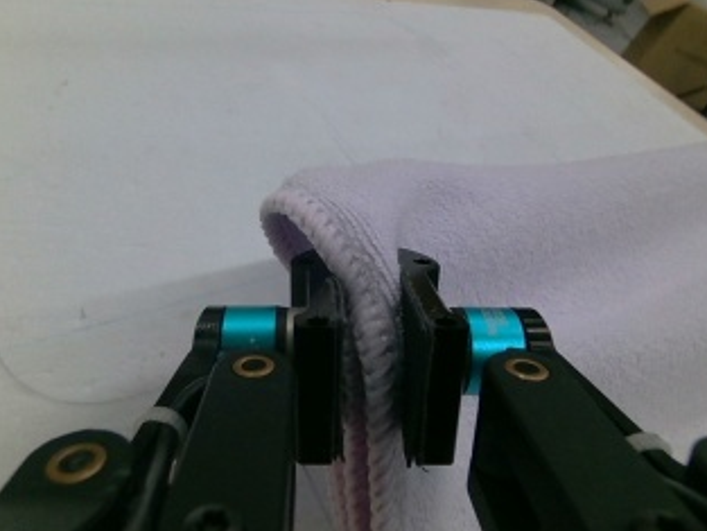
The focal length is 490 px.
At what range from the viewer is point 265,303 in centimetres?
15.5

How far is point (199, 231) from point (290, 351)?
0.316 ft

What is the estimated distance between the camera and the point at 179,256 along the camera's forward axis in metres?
0.155

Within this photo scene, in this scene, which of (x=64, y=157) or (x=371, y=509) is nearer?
(x=371, y=509)

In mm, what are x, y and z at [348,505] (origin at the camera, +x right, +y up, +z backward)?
(-1, -45, -92)

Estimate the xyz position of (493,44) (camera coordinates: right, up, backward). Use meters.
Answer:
(0.103, 0.165, -0.374)

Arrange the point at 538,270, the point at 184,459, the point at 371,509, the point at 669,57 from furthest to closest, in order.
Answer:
1. the point at 669,57
2. the point at 538,270
3. the point at 371,509
4. the point at 184,459

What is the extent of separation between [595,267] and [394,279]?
0.380ft

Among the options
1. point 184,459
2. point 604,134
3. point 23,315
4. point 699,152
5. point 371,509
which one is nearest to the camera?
point 184,459

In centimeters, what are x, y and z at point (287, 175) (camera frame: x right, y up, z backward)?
(-2.7, 3.7, -19.9)

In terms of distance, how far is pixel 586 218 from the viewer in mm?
189

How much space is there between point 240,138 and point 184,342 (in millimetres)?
100

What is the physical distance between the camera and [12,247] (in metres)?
0.136

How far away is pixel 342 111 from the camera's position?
0.799 feet

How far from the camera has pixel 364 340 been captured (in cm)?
9.3

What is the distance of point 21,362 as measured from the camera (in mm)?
117

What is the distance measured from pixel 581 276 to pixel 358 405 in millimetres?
122

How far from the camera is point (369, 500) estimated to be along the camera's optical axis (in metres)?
0.090

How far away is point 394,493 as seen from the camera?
8.9cm

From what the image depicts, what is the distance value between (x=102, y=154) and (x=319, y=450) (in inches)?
5.60

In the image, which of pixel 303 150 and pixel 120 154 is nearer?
pixel 120 154

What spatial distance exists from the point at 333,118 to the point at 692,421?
0.629ft

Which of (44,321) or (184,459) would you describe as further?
(44,321)
